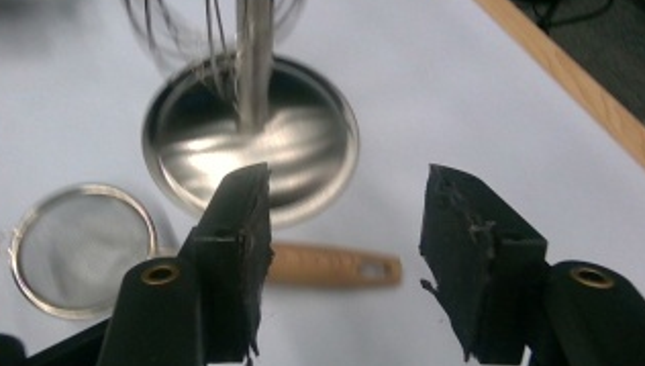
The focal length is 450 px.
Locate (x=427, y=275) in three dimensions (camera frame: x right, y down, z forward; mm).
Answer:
(64, 56, 276)

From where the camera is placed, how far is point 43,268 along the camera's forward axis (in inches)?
9.55

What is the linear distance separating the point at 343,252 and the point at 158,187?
0.408 feet

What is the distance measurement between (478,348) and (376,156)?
0.787 ft

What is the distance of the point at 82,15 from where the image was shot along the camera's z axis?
34.0 cm

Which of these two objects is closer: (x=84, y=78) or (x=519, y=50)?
(x=84, y=78)

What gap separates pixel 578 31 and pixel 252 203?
1.670 metres

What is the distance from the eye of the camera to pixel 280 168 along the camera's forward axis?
0.292m

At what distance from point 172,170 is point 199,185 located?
0.021m

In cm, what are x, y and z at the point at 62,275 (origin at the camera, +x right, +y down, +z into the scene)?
(-14.6, 5.2, 24.2)

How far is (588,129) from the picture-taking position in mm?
357

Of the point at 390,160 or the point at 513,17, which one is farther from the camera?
the point at 513,17

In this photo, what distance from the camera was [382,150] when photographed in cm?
31.8

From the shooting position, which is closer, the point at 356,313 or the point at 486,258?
the point at 486,258

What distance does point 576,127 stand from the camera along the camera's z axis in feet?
1.167

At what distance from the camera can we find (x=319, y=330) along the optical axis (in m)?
0.250

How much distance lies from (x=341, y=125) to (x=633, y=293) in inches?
10.16

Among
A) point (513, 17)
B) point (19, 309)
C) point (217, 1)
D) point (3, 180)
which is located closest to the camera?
point (19, 309)

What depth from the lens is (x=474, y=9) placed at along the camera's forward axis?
1.352 ft

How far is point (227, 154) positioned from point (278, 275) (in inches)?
3.66

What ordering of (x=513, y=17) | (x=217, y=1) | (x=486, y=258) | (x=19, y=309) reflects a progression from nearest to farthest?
1. (x=486, y=258)
2. (x=19, y=309)
3. (x=217, y=1)
4. (x=513, y=17)

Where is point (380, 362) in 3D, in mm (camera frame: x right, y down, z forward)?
(32, 99, 246)

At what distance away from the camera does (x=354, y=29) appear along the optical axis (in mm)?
375
